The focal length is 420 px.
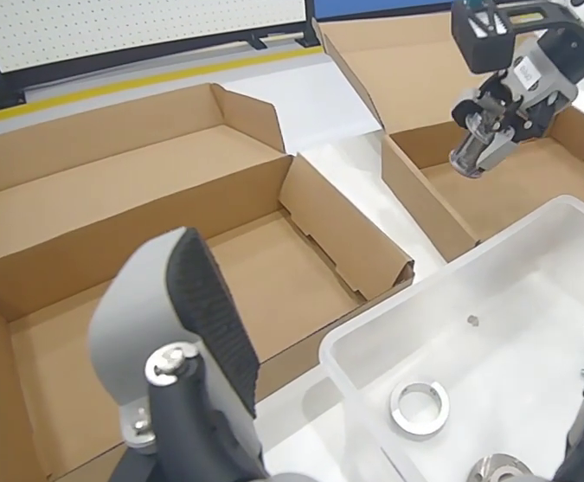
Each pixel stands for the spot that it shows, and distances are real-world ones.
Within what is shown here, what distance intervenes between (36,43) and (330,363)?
7.232 feet

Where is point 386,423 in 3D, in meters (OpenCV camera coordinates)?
(0.076, 0.152, 0.333)

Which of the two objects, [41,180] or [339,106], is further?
[339,106]

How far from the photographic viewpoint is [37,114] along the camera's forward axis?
190.1cm

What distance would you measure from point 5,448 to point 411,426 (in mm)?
287

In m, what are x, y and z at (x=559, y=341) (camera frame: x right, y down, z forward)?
(0.260, 0.100, 0.361)

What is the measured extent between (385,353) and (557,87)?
0.28 m

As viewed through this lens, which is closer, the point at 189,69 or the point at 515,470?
the point at 515,470

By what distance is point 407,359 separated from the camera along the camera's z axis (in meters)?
0.37

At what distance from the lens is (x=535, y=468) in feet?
0.96

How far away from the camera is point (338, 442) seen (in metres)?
0.33

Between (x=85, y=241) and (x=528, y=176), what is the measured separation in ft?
1.76

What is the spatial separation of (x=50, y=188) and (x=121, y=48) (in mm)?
1784

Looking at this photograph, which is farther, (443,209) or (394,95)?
(394,95)

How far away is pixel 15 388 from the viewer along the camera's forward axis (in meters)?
0.38

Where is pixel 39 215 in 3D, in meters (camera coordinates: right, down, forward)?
(-0.274, -0.028, 0.521)

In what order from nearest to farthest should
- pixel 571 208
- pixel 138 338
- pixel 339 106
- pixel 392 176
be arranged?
pixel 138 338, pixel 571 208, pixel 392 176, pixel 339 106

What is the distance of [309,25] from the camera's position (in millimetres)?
2181

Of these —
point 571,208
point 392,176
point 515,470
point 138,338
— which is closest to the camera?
point 138,338

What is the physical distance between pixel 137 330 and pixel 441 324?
337 mm

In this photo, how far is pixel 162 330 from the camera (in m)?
0.10

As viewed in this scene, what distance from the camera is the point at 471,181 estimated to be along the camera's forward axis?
532mm

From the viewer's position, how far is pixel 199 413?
0.09m
